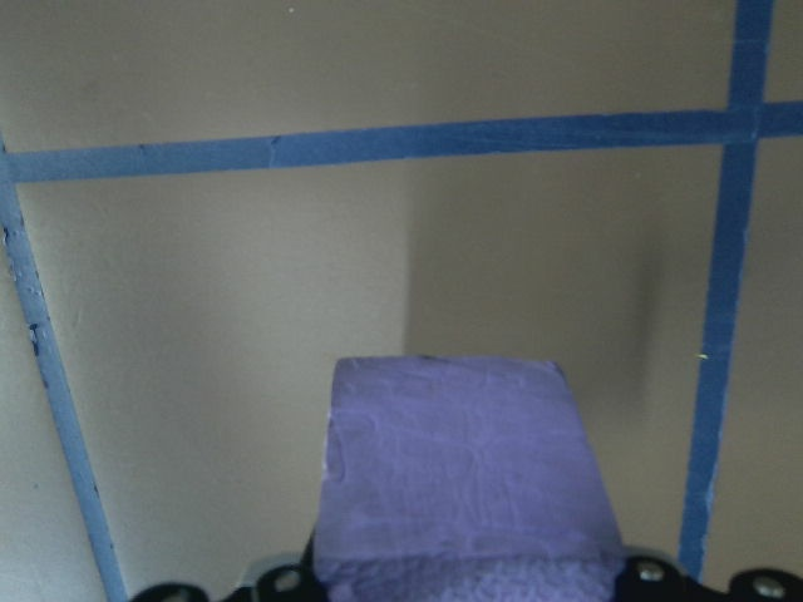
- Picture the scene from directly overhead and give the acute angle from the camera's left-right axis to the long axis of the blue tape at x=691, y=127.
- around 4 degrees
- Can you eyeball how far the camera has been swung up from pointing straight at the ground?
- around 21 degrees
